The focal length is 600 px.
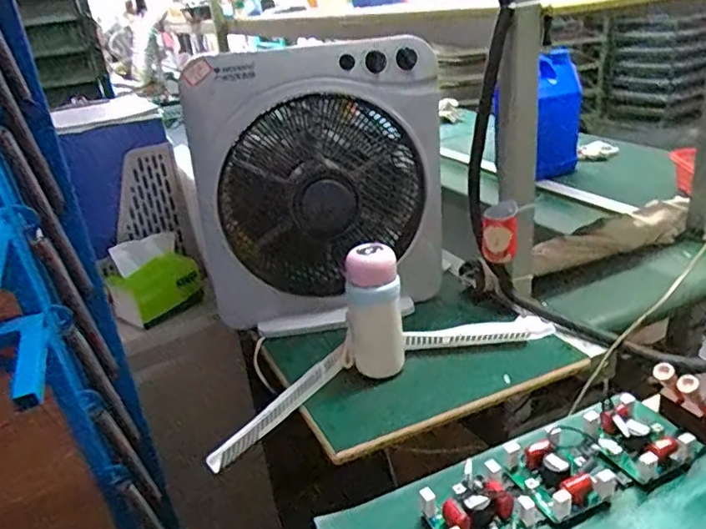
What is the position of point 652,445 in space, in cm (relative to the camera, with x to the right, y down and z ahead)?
(30.1, 18.2, 60.1)

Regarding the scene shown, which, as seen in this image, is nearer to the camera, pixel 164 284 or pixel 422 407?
pixel 422 407

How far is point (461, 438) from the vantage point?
3.000 feet

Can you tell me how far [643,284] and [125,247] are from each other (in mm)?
904

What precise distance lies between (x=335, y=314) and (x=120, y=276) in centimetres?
39.3

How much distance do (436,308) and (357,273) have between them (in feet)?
1.014

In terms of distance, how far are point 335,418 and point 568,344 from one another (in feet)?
1.183

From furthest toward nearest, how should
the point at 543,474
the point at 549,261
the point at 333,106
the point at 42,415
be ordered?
the point at 549,261 > the point at 333,106 > the point at 42,415 > the point at 543,474

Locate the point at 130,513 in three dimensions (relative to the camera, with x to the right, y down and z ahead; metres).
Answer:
(-0.335, 0.376, 0.900)

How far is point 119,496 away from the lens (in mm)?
862

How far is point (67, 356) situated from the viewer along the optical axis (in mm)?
722

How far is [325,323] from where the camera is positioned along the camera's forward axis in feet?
3.181

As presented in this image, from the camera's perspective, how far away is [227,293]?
1.063m

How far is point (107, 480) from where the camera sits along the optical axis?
0.834 metres

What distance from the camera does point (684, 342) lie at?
1.246 meters

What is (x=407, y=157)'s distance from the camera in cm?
101.2

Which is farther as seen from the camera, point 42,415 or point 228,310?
point 228,310

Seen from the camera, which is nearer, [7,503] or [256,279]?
[7,503]

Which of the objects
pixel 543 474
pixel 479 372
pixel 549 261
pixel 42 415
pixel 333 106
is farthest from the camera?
pixel 549 261

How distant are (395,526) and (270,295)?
1.803ft

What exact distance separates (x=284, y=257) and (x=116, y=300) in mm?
311

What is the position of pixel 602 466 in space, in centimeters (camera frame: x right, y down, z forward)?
(24.5, 19.7, 58.4)

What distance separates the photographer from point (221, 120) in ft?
2.780
